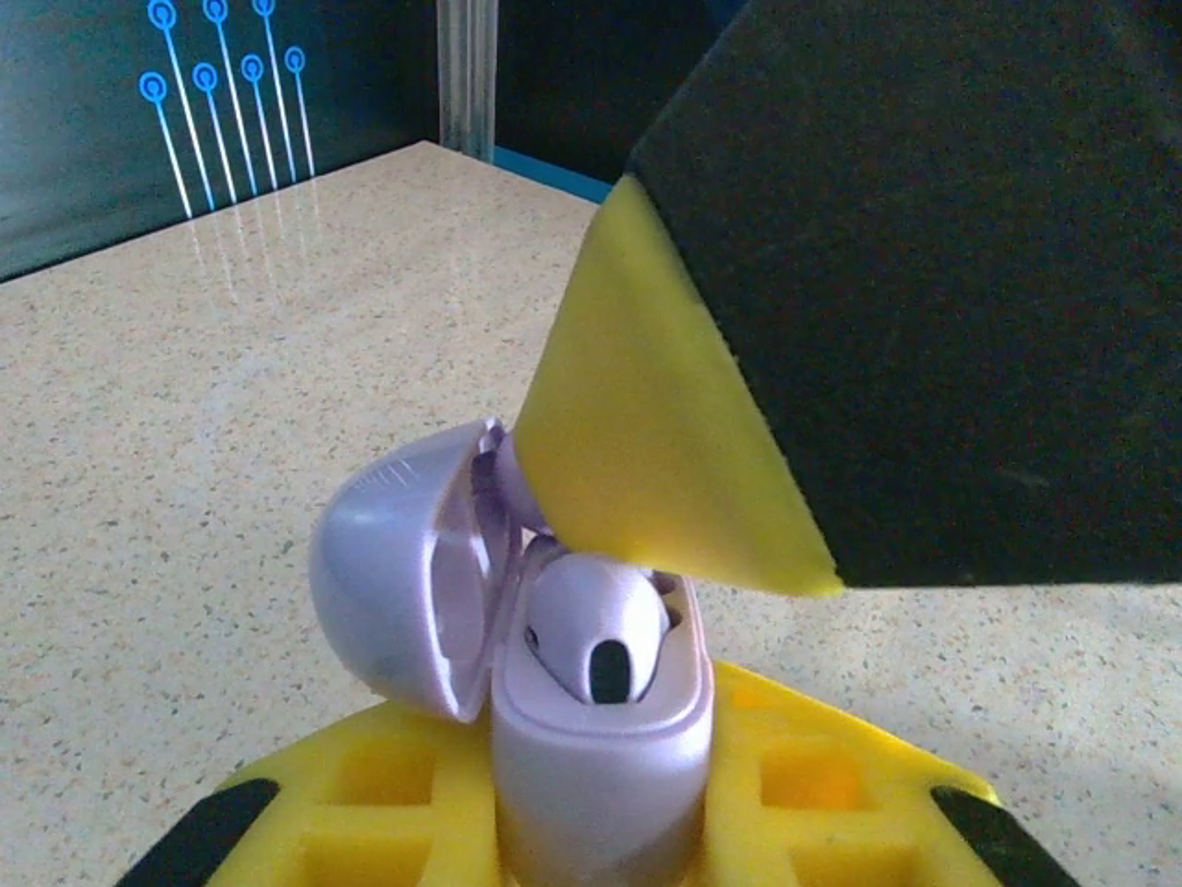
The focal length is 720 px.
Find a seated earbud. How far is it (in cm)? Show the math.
Position in the image: (597, 618)
Edge pixels: (527, 608), (659, 650)
Apparent span = √((659 - 527)² + (650 - 608)²) = 139 px
Physical span ≈ 1.2 cm
Depth = focal length × physical span / apparent span = 720 × 1.2 / 139 = 6.2 cm
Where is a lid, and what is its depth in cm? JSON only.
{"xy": [416, 544], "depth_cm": 5.8}
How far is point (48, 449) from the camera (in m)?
0.327
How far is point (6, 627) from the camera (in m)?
0.260
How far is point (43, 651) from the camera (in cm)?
25.4
